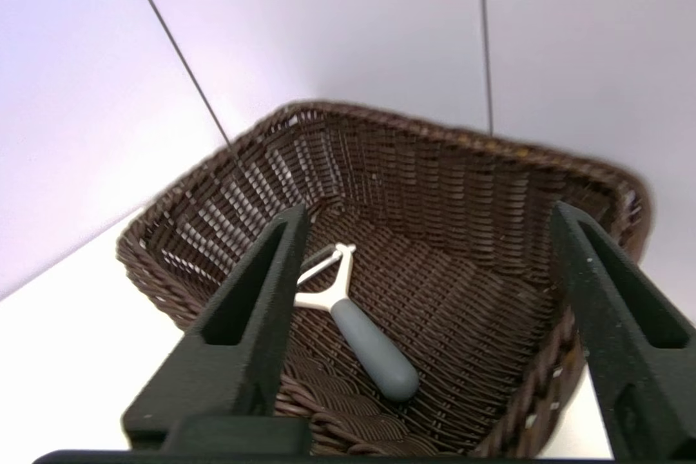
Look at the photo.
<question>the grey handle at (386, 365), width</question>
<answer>22mm</answer>
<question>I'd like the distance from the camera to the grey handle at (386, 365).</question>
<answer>245mm</answer>
